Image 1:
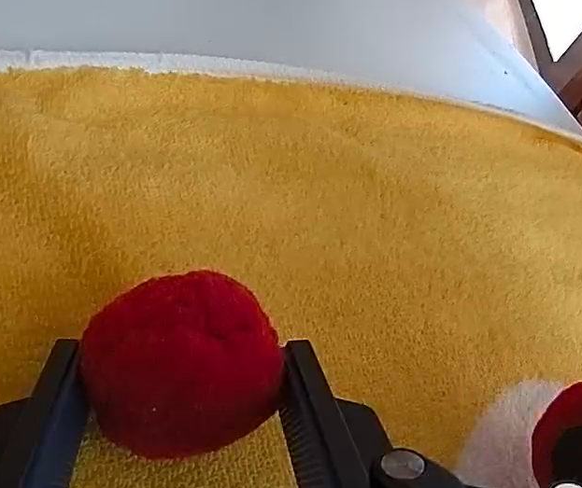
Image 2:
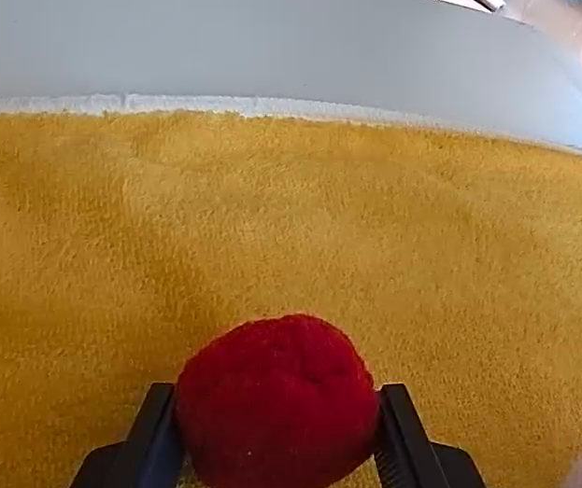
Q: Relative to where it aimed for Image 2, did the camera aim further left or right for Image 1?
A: right
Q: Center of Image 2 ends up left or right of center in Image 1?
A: left
